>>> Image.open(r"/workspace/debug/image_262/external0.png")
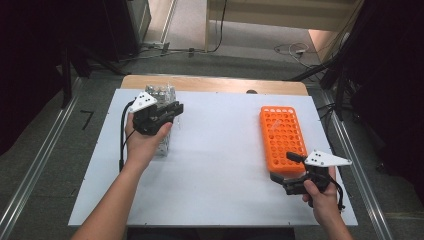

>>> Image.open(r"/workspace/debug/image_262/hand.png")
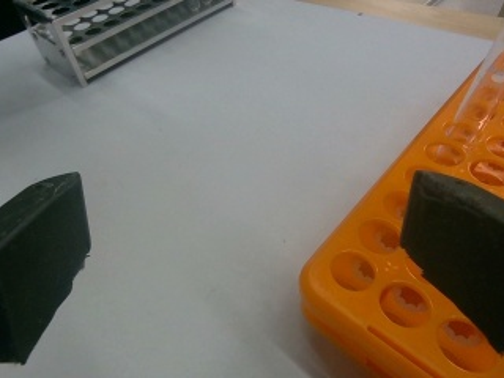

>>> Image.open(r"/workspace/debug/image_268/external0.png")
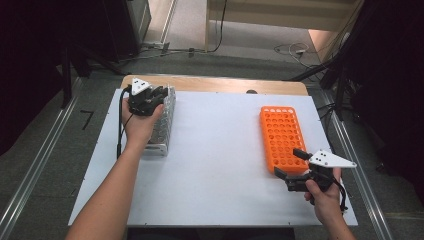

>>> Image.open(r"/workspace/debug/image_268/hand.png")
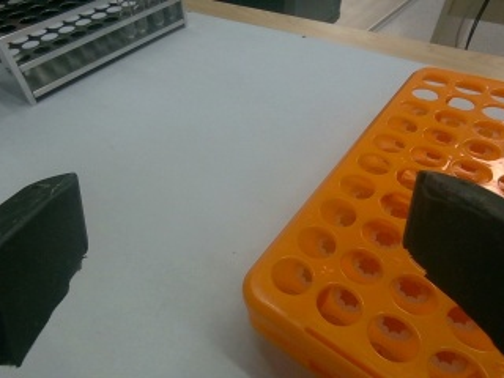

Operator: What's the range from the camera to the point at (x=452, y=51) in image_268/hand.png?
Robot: roughly 449 millimetres
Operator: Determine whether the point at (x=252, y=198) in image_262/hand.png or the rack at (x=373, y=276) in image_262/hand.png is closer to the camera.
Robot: the rack at (x=373, y=276) in image_262/hand.png
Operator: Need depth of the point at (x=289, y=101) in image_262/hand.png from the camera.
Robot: roughly 317 millimetres
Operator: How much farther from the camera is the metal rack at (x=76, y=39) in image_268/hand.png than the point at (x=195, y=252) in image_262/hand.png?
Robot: 139 millimetres
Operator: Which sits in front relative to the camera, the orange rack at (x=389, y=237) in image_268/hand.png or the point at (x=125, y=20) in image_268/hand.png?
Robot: the orange rack at (x=389, y=237) in image_268/hand.png
